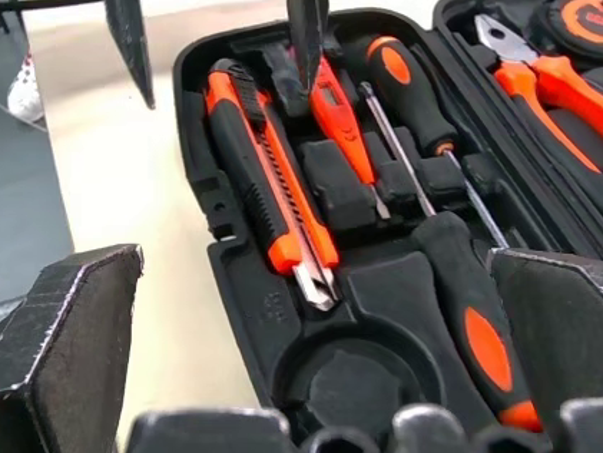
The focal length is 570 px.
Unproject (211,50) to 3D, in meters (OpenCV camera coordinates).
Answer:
(-0.049, -0.095, 0.309)

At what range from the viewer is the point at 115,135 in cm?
30.2

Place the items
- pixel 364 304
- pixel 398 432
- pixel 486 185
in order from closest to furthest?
pixel 398 432
pixel 364 304
pixel 486 185

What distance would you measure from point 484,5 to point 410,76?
0.086 metres

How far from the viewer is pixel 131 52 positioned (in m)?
0.241

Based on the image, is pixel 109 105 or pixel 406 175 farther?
pixel 109 105

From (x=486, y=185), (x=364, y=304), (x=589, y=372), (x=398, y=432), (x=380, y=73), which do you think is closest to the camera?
(x=398, y=432)

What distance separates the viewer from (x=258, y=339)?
0.205 m

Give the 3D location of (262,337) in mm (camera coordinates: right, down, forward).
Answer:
(-14, 40, 205)

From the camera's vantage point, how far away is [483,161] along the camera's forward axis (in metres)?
0.262

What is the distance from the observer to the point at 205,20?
36.3 cm

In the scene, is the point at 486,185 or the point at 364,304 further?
the point at 486,185

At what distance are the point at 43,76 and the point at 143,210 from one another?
0.127 m

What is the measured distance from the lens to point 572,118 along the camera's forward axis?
0.285 meters

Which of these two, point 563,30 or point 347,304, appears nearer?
point 347,304

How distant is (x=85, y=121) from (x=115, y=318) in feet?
0.819

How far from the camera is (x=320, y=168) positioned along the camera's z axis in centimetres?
25.9

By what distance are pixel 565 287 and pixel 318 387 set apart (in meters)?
0.132

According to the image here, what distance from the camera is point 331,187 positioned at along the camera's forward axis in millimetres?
252

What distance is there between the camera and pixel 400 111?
0.287 metres

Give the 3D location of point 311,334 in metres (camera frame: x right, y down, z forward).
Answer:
(0.004, 0.040, 0.211)

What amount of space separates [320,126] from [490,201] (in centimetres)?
8.8

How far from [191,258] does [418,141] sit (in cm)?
12.0
